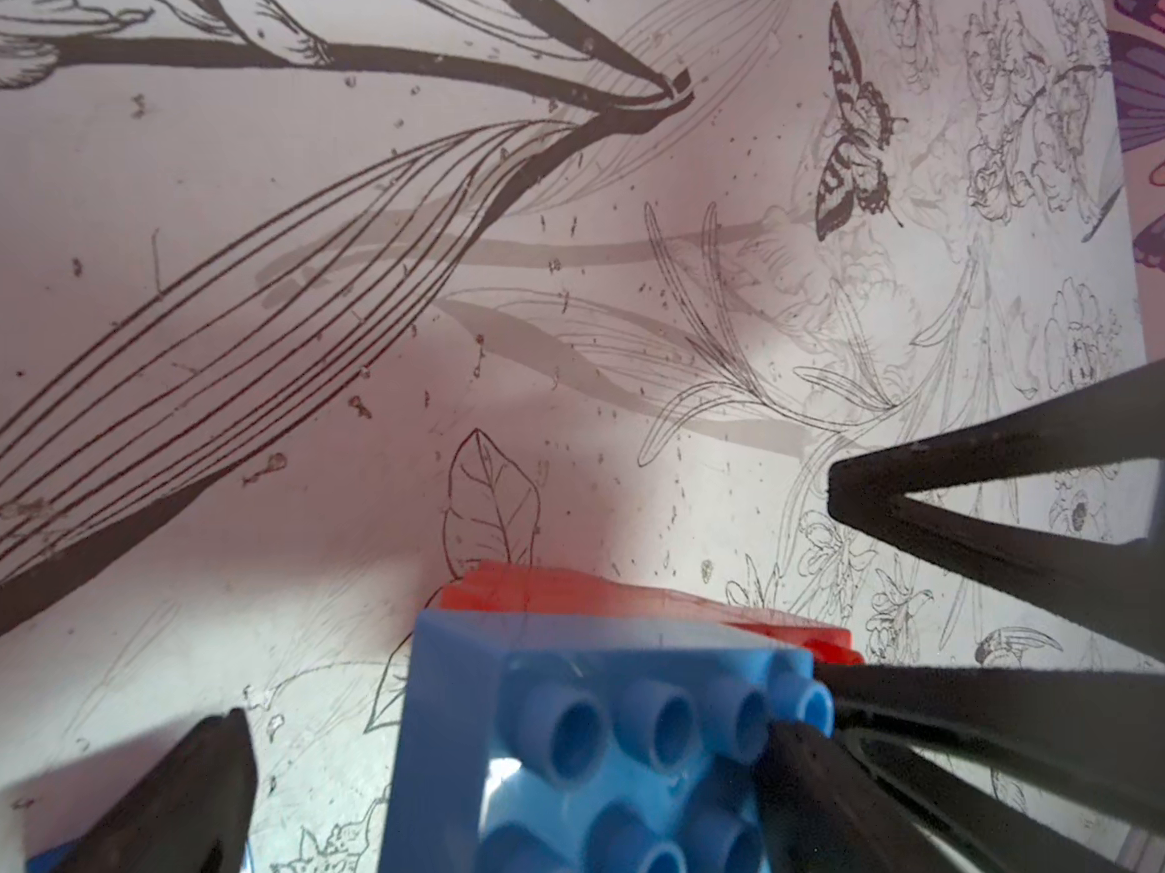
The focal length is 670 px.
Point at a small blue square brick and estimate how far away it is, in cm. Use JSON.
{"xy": [584, 732], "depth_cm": 7.7}
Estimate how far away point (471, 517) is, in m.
0.162
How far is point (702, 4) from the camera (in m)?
0.220
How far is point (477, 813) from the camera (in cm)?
7.2
